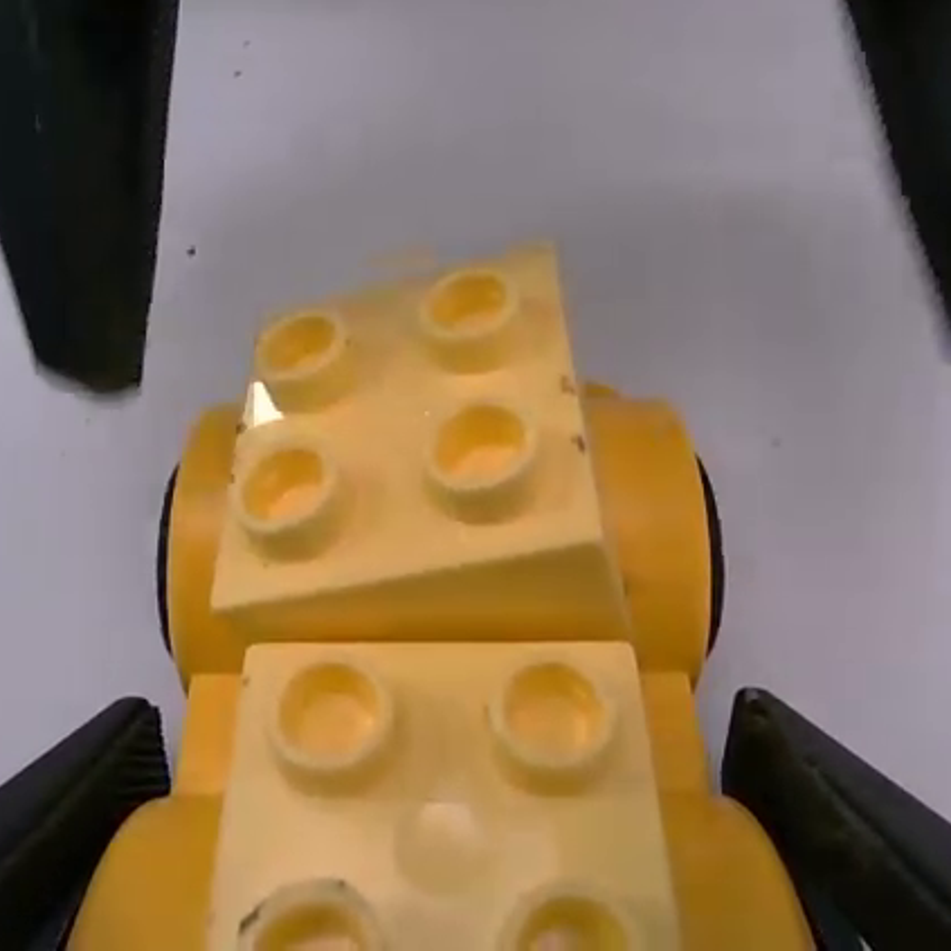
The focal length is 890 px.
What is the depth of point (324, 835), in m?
0.062
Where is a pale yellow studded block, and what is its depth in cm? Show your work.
Position in the image: (430, 794)
Opposite edges: (225, 796), (657, 796)
Size in pixels = 657 - 225 = 432 px
Real size ~ 3.1 cm
Depth = focal length * real size / size in pixels = 890 * 3.1 / 432 = 6.4 cm
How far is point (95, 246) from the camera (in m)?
0.076
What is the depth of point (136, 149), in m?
0.085
